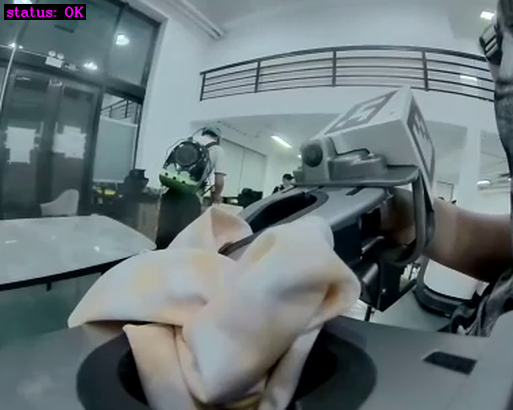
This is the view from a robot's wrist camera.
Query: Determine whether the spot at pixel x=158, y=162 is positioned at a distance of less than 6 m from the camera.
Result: yep
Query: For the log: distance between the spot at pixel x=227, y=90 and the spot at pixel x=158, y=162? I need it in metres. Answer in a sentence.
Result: The distance is about 2.19 m.
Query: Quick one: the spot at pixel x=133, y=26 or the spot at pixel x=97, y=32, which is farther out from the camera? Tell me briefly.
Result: The spot at pixel x=133, y=26, I'd say.
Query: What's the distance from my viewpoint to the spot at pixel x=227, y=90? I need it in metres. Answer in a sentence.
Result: I'd estimate 4.10 m.
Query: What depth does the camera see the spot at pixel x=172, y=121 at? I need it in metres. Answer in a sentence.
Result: The depth is 4.01 m.
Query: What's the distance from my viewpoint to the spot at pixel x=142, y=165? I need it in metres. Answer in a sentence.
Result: The depth is 3.62 m.
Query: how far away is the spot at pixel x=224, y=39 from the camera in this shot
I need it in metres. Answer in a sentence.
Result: I'd estimate 4.08 m.
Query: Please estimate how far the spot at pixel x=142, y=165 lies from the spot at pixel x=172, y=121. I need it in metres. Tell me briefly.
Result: Just about 1.20 m.
